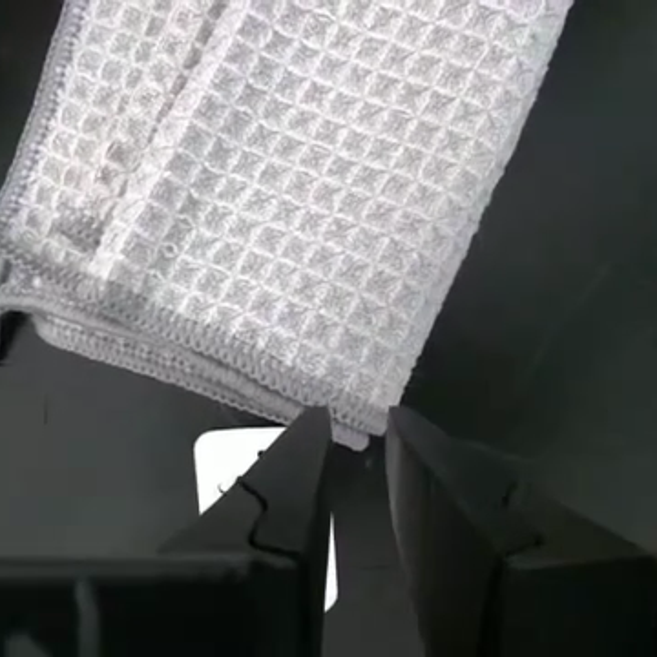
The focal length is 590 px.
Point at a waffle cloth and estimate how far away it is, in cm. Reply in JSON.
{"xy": [230, 221], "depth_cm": 13.5}
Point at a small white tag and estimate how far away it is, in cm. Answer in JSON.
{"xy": [230, 448], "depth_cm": 16.2}
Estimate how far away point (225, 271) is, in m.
0.135
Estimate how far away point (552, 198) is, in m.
0.158
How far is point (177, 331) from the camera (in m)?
0.135
